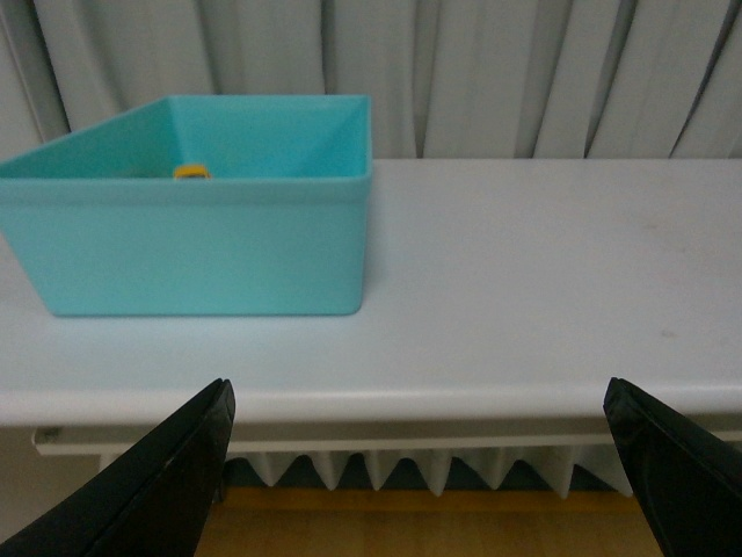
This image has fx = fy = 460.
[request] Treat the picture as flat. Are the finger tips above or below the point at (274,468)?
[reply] The finger tips appear above the point at (274,468) in the picture.
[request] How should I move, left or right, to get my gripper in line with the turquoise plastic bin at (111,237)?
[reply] I'm going with left.
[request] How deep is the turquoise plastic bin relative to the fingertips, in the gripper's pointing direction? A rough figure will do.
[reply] That'd be 0.20 meters.
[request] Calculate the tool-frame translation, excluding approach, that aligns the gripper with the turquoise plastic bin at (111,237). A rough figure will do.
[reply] Go 0.18 meters left and 0.06 meters down.
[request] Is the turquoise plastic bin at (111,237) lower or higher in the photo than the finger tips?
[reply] The turquoise plastic bin at (111,237) is higher in the photo.
